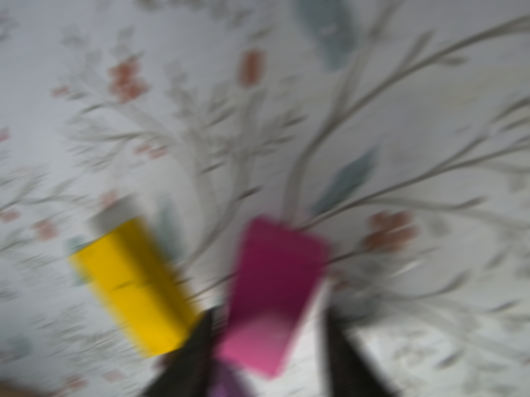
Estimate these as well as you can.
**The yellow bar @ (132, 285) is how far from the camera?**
3.8 inches, roughly.

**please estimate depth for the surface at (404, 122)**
I'd say 2.5 inches.

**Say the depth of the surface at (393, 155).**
About 2.7 inches from the camera.

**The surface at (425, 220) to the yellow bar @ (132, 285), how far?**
That's roughly 4.6 inches.

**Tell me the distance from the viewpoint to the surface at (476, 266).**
The camera is 2.8 inches from the surface at (476, 266).

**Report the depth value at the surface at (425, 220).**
Its depth is about 2.8 inches.

